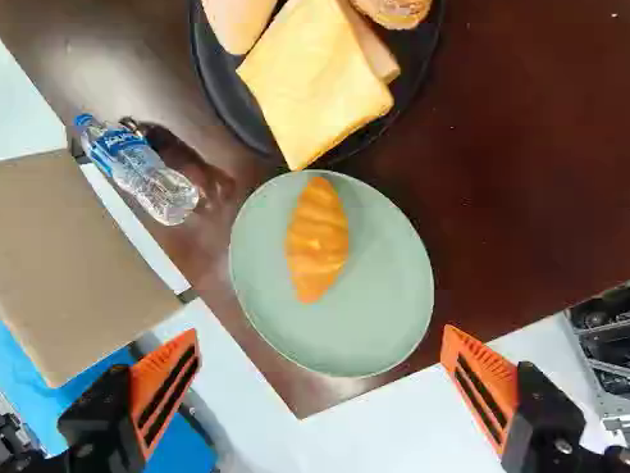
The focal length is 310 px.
The distance from the camera to the green plate seen at x=397, y=305 comes out to 0.333 meters.
The distance between the lens and the spot at pixel x=377, y=103 is 0.264 meters.
Checking the spot at pixel x=466, y=460 against the spot at pixel x=433, y=135, the farther from the camera turns out to be the spot at pixel x=466, y=460.
Between the spot at pixel x=483, y=117 and the spot at pixel x=369, y=232, the one more in the foreground is the spot at pixel x=483, y=117.
